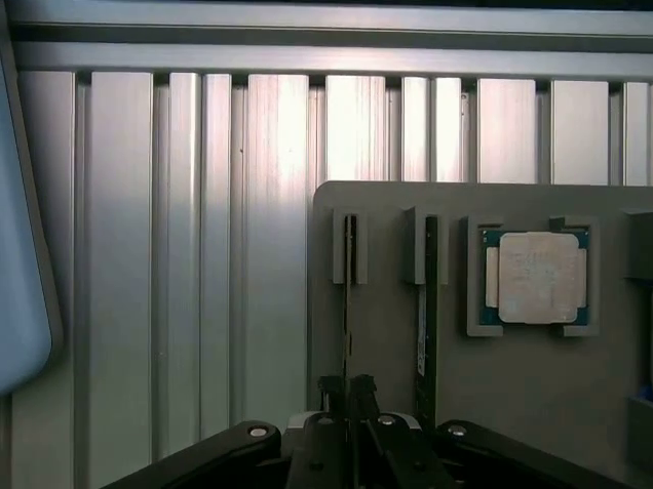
- What depth would a depth sensor at the camera report for the square silver CPU chip at x=535, y=276 (millimeters)?
- 189 mm
- What depth would a depth sensor at the camera report for the grey holder at x=512, y=399 (millimeters)?
- 201 mm
- What depth would a depth sensor at the camera report for the spot at x=489, y=129 (millimeters)?
- 212 mm
